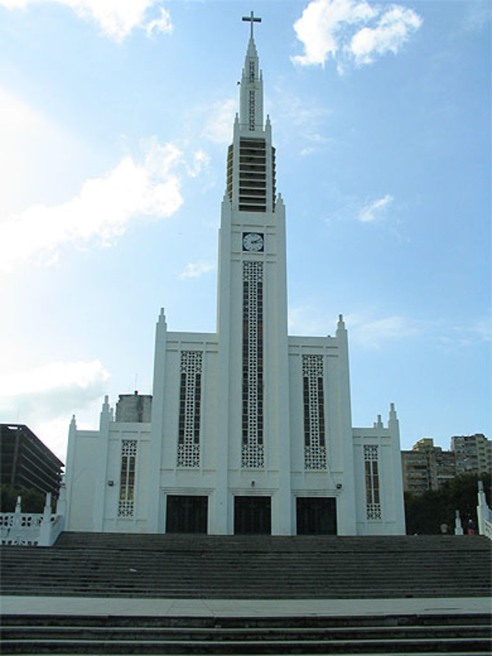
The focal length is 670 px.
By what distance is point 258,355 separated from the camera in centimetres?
3538

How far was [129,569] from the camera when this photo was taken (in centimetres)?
2245

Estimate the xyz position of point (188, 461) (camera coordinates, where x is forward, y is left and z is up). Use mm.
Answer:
(33406, 2896, -6705)

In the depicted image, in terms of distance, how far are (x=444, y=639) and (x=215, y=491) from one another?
22148 mm

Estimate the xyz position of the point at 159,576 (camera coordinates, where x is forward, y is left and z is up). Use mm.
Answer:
(21906, 2837, -8147)

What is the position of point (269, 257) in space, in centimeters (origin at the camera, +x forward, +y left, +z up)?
(3728, -131, 393)

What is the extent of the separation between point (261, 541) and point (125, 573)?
23.2 ft

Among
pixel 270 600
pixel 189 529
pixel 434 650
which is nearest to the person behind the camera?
pixel 434 650

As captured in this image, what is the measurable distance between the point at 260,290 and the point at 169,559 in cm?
1690

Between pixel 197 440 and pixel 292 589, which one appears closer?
pixel 292 589

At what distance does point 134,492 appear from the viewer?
1298 inches

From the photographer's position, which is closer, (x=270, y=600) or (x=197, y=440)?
(x=270, y=600)

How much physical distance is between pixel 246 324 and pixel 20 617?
24.7m

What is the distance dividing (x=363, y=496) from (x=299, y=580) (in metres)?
13.1

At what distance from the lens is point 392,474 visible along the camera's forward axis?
34312 mm

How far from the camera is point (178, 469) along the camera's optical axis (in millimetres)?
33156

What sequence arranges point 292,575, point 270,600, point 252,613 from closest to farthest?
point 252,613
point 270,600
point 292,575

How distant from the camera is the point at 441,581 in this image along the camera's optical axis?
71.9 ft

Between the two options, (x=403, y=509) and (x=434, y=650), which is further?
(x=403, y=509)

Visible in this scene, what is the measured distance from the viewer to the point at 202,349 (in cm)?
3525

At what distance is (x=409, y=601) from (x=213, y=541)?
436 inches

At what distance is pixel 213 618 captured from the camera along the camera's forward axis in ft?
39.4

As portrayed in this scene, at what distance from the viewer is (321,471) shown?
1330 inches
